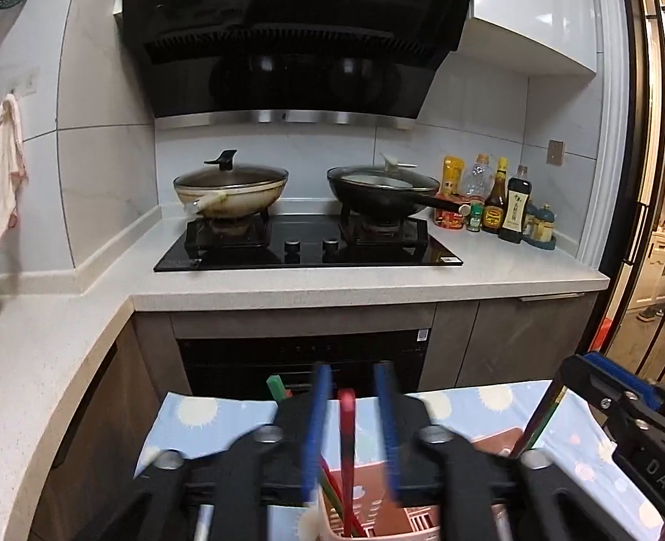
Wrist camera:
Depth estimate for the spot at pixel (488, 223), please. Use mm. Approximately 1086 mm.
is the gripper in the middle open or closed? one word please open
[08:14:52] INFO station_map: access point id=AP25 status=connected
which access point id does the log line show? it's AP25
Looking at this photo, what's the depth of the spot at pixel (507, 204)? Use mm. 995 mm from the camera.
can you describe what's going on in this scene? it's a kitchen with two lidded pans on a black gas stove under a dark range hood, and a cluster of bottles on the pale counter to the right. in front there's a table with a light blue patterned cloth and a pink plastic basket with some sticks or pens in it. black gripper parts with blue edges show at the bottom and right of the view.
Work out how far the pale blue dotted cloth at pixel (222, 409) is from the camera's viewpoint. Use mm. 412 mm or so.
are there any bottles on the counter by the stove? yes, there's a group of bottles to the right of the stove.
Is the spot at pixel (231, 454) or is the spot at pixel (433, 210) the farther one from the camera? That would be the spot at pixel (433, 210).
